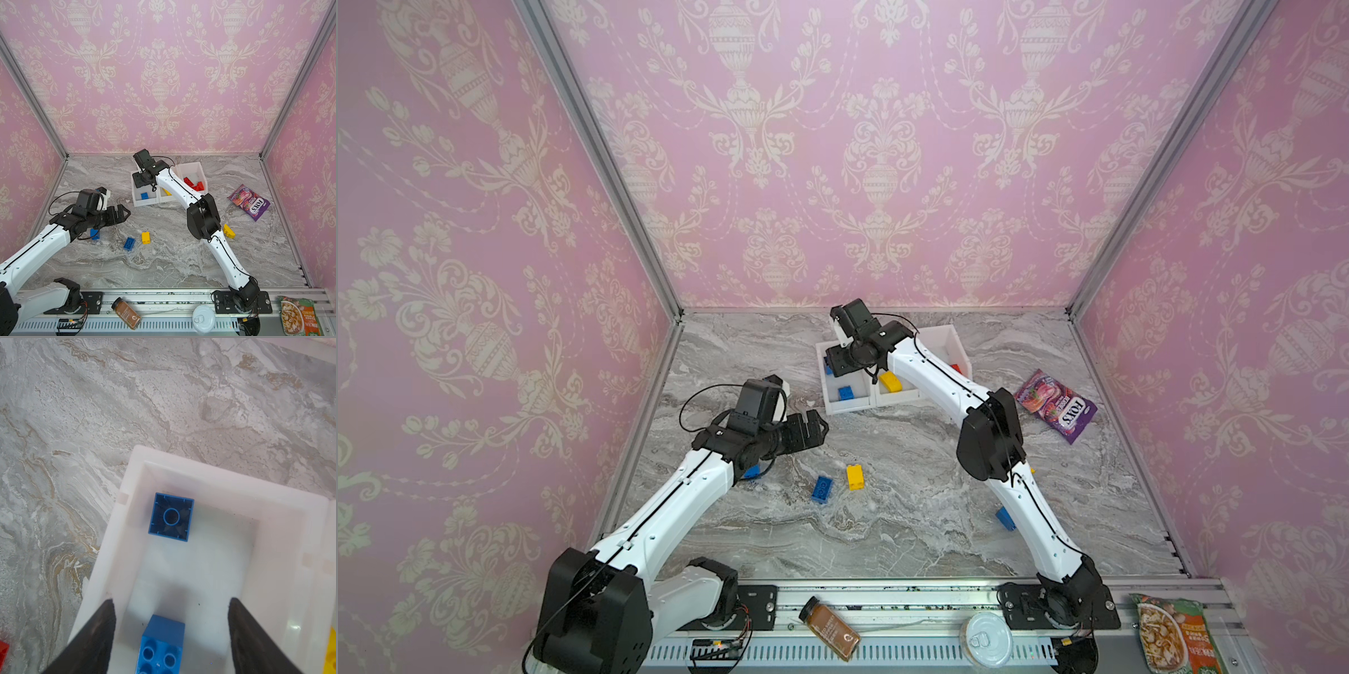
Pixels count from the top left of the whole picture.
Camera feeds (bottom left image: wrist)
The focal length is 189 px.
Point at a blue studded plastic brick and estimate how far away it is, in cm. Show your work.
Location: (161, 643)
Endpoints: (140, 643), (182, 651)
Size in pixels = √((182 - 140)² + (651 - 643)²) = 43 px
True size ≈ 3.2 cm
Depth = focal length × true size / size in pixels = 189 × 3.2 / 43 = 14.1 cm
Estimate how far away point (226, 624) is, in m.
0.17
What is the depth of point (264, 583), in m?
0.13
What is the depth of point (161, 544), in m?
0.19
